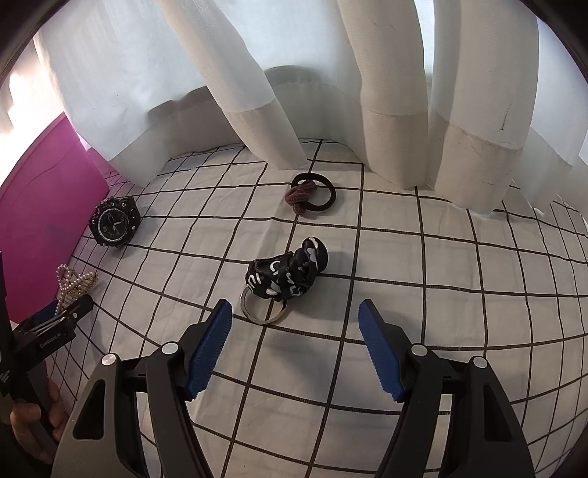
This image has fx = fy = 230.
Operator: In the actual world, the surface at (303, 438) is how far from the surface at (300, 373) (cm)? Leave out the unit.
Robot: 4.0
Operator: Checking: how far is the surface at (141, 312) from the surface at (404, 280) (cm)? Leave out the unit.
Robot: 20.3
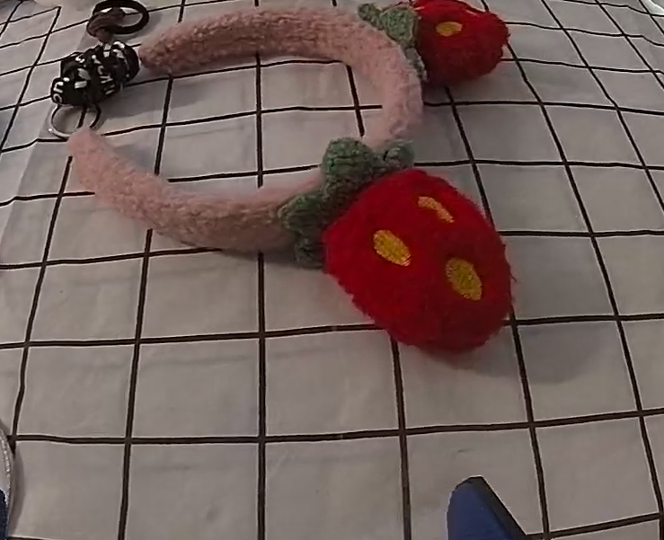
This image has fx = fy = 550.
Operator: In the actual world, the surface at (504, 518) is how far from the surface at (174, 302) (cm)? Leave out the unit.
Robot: 15.1
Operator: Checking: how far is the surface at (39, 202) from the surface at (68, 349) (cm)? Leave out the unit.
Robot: 8.3
